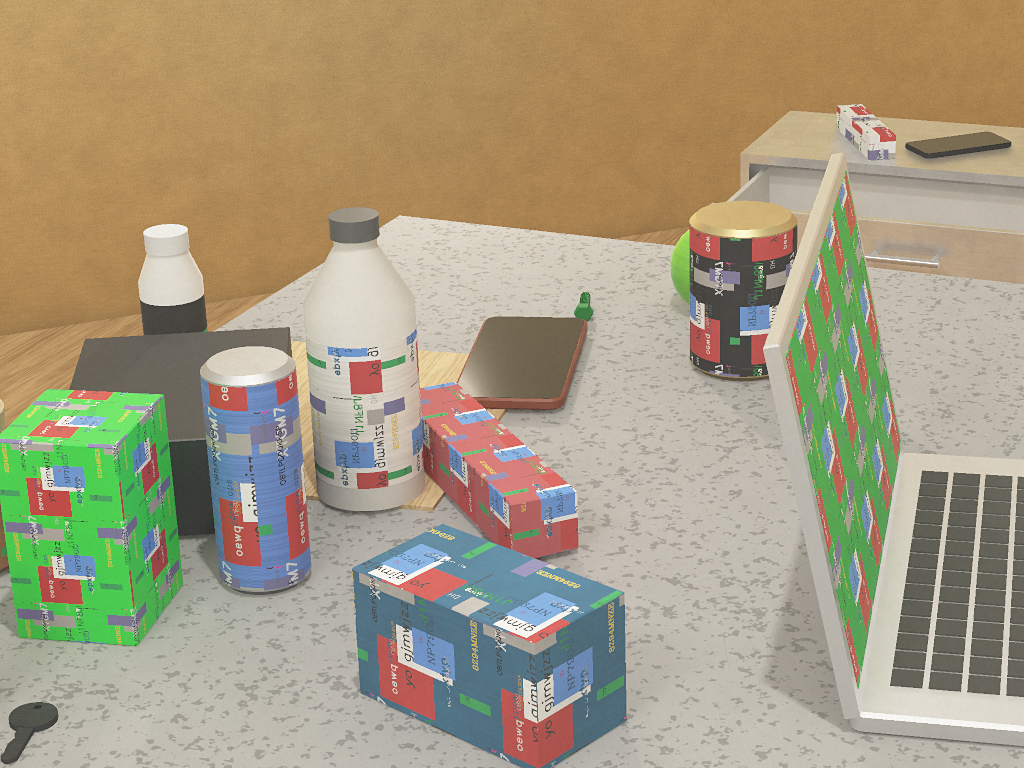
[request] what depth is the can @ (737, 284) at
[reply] 1.48 meters.
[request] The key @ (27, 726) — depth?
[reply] 1.11 meters.
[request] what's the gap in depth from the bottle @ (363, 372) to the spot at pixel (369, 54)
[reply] 3.13 meters.
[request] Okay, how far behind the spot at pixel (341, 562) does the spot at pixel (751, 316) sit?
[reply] 0.22 meters.
